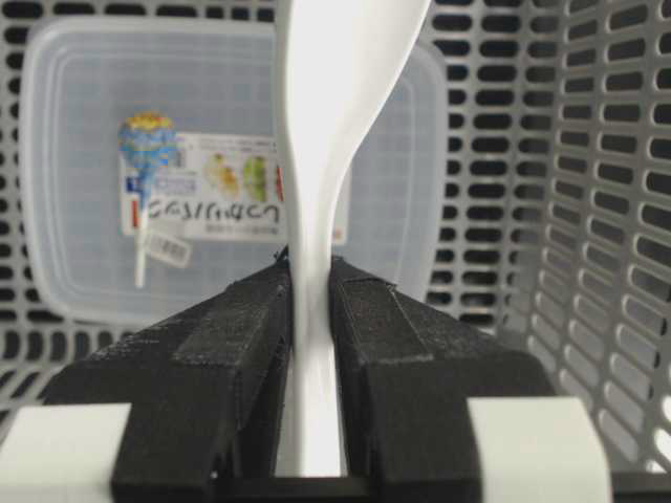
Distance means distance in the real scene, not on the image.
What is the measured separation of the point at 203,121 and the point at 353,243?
0.319 ft

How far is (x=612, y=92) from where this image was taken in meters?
0.331

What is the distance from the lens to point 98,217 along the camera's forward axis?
34.1 cm

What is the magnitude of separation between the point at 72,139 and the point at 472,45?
0.747 feet

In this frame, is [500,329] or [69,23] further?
[500,329]

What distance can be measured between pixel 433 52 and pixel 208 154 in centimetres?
12.1

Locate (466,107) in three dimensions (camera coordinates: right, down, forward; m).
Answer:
(0.084, -0.083, 0.395)

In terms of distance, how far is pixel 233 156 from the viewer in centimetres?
33.4

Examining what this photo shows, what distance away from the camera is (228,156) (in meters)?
0.334

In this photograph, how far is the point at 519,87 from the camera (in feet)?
1.289

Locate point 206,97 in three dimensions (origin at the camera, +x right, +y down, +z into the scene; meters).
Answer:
(-0.058, -0.074, 0.330)

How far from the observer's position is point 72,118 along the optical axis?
329 millimetres

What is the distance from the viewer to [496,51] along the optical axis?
1.292 ft

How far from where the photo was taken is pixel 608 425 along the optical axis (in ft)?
1.110

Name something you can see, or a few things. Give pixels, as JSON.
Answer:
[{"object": "white chinese spoon", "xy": [336, 63]}]

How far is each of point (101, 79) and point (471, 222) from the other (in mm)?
229
